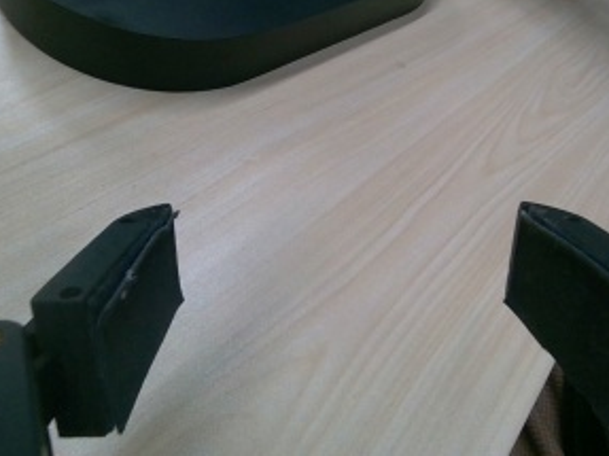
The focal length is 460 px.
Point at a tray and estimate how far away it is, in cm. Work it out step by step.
Position in the image: (162, 18)
Edges: (9, 19), (387, 19)
Span in pixels = 387 - 9 = 378 px
Physical span: about 20.1 cm
Depth = focal length * physical span / span in pixels = 460 * 20.1 / 378 = 24.5 cm
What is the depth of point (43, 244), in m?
0.15
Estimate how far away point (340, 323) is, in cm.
16.9
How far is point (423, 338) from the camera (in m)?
0.18
